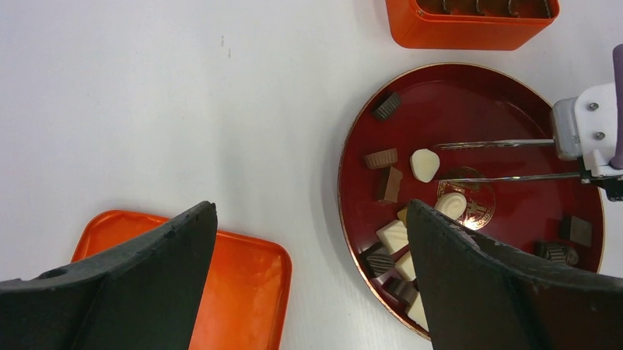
A stop to keep the gold emblem from being dragged toward the gripper should go on which side of the gold emblem, right or left, in the camera's view?
=> left
To slide the gold emblem horizontally in the image until it touches the orange lid, which way does the gold emblem move, right or left?
=> left
If each object's y is its pixel distance from the top edge of the image, which is farther from zero, the orange lid or the gold emblem?
=> the orange lid
To get the orange lid farther from the gripper, should someone slide it right or left in the camera image?
=> left
